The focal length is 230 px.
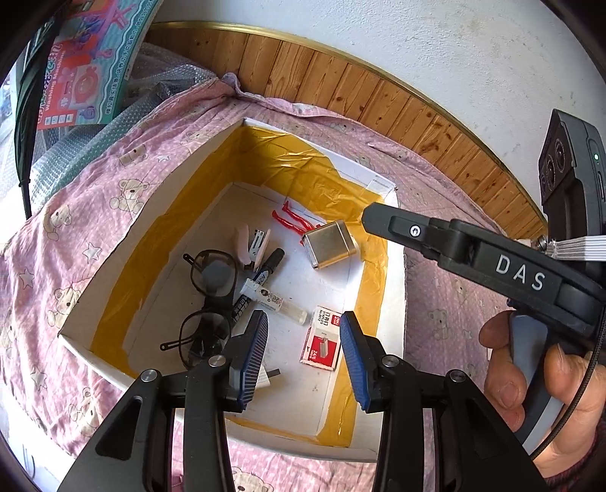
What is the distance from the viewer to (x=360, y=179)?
11.45 inches

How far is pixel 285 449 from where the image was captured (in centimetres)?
9.3

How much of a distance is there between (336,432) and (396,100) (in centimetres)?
68.9

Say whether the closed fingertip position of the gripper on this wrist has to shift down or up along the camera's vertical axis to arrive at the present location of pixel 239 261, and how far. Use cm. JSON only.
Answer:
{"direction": "up", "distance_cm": 2.9}

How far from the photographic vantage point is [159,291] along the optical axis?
223mm

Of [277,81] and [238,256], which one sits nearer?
[238,256]

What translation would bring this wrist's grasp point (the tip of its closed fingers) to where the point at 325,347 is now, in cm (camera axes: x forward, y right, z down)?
(11.2, 2.5, 6.6)

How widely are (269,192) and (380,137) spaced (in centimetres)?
42.0

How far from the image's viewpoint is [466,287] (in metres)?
0.424

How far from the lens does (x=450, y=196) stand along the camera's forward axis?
0.628 m

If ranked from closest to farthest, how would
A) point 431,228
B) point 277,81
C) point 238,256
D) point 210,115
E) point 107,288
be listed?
point 431,228, point 107,288, point 238,256, point 210,115, point 277,81

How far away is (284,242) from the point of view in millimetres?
319

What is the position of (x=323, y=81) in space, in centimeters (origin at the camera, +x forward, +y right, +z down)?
(48.1, 5.5, -45.8)

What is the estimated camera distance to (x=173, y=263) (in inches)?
9.48

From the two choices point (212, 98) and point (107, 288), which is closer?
point (107, 288)

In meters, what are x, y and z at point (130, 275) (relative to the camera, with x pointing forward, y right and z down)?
(0.159, -0.147, 0.016)

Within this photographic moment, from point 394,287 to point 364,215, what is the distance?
94mm

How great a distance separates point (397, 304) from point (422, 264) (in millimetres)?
271

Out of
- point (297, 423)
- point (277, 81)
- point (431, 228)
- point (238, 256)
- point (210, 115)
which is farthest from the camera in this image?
point (277, 81)

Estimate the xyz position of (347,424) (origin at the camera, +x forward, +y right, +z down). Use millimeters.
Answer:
(160, 38, 146)

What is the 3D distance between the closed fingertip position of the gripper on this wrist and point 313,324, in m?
0.133

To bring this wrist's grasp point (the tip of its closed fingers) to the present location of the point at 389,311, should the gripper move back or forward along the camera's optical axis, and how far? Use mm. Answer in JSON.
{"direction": "forward", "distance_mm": 56}

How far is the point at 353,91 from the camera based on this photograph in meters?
0.487

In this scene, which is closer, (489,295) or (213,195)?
(213,195)

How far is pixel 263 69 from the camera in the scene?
46.9cm

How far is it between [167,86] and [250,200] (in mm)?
407

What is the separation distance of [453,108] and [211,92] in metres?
0.632
